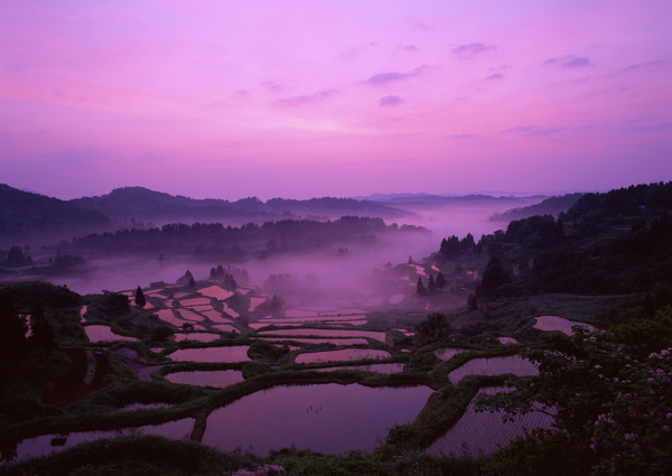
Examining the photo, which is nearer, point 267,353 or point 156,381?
point 156,381

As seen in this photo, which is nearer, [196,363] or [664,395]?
[664,395]

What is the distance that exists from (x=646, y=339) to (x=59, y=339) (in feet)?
135

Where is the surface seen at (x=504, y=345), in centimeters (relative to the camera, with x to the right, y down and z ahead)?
(1345, 858, 2977)

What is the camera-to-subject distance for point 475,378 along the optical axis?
22.1 metres

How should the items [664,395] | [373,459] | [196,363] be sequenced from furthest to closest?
[196,363], [373,459], [664,395]

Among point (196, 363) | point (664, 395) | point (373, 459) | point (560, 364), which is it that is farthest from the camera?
point (196, 363)

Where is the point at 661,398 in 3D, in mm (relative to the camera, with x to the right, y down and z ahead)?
(6881, 3387, 7887)

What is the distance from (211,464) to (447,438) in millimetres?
10054

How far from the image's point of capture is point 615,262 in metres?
69.8

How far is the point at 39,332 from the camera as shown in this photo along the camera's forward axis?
23641 mm

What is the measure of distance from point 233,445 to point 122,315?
48.1 m

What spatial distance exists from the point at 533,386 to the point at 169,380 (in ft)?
77.3

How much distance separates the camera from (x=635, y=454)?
6887 millimetres

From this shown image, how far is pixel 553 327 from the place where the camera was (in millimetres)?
38562

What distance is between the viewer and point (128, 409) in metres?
20.5

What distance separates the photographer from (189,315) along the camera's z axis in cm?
6825

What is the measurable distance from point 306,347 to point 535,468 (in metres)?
26.0

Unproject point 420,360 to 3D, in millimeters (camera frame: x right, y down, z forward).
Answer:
(6122, 8838, 27000)

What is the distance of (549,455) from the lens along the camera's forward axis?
35.5 ft

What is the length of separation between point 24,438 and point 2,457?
148 centimetres

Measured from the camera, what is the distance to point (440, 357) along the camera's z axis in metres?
27.8

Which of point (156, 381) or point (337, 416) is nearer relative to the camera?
point (337, 416)
